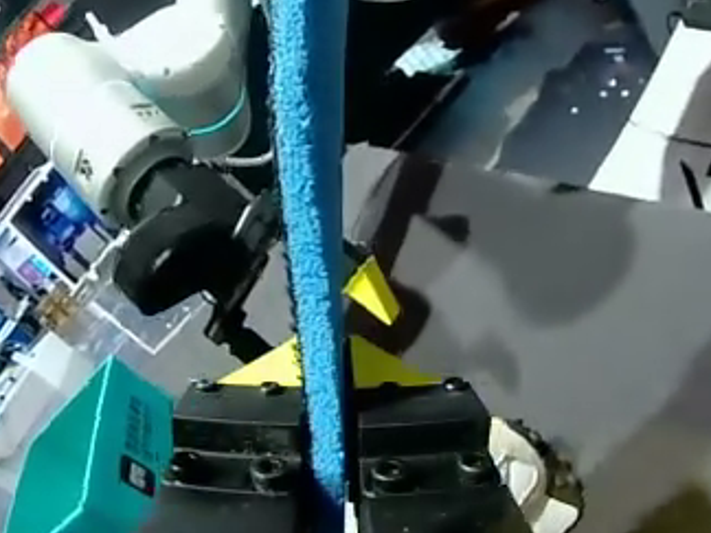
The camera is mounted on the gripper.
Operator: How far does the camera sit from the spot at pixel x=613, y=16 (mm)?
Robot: 1947
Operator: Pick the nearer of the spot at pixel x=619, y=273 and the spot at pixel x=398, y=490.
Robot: spot at pixel x=398, y=490
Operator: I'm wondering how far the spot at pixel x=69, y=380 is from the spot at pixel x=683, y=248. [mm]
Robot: 5405
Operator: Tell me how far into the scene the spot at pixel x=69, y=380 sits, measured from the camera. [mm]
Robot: 4318
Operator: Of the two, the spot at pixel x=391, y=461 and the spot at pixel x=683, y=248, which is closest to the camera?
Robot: spot at pixel x=391, y=461
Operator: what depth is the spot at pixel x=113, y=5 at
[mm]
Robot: 1702
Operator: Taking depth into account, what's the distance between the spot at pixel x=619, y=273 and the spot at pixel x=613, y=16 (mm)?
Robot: 2367
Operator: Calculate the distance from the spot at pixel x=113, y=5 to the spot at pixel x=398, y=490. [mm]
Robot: 2332
